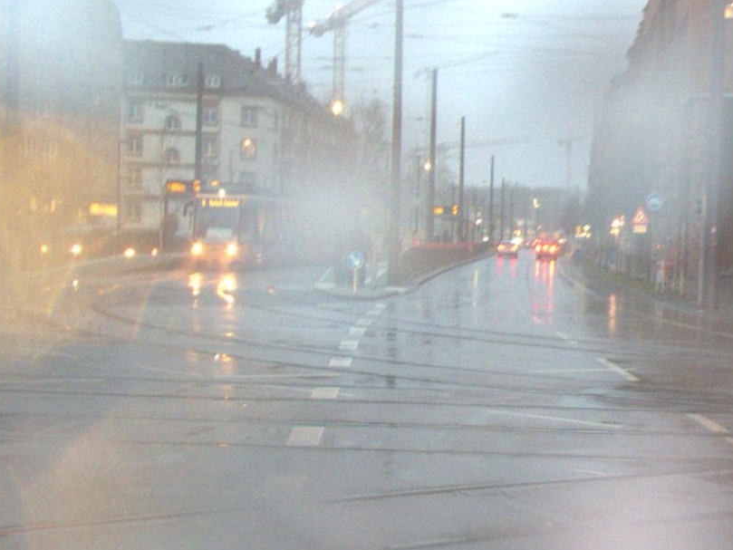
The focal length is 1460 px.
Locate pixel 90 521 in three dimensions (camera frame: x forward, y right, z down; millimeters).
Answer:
(8471, -1520, 1308)

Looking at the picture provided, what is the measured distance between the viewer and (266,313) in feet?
122

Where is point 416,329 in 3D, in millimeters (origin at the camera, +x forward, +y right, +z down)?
(36970, 1253, 1306)

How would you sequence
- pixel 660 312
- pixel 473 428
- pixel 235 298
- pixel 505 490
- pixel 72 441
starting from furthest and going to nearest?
pixel 660 312 → pixel 235 298 → pixel 473 428 → pixel 72 441 → pixel 505 490

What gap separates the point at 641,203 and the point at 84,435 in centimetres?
5797

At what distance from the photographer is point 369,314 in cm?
3719

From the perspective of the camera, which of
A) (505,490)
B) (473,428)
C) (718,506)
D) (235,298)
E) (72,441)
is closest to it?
(718,506)

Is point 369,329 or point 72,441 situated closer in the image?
point 72,441

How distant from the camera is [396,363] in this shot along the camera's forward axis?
37.2 metres

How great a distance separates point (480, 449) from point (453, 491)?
6.56 ft

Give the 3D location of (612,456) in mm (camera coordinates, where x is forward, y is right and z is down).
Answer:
(10940, 1854, 1311)

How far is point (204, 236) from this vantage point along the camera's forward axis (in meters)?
60.1

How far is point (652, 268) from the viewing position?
59.0 m

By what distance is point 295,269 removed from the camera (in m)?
37.2

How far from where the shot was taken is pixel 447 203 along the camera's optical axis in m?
37.1

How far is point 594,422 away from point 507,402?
1837 millimetres

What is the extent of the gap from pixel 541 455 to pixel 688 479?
1577mm

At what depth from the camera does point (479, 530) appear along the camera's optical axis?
8.22 m

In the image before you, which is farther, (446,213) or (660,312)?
(660,312)

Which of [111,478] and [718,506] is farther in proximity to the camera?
[111,478]

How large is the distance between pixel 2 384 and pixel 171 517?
7.60 meters

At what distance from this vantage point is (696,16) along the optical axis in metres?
68.8

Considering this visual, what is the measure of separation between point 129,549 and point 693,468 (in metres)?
4.40
